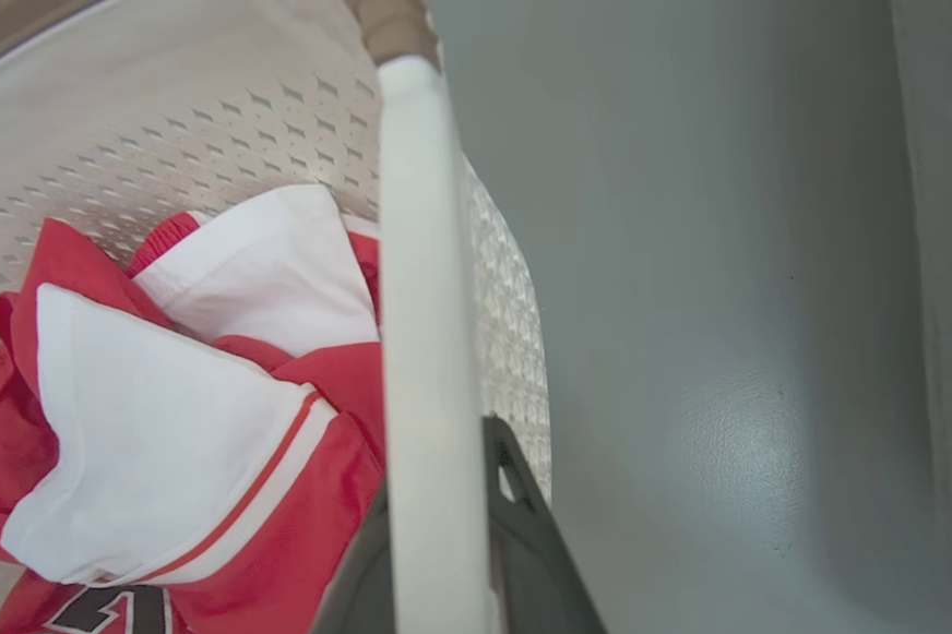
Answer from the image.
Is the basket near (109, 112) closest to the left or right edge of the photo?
left
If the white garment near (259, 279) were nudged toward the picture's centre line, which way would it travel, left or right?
right
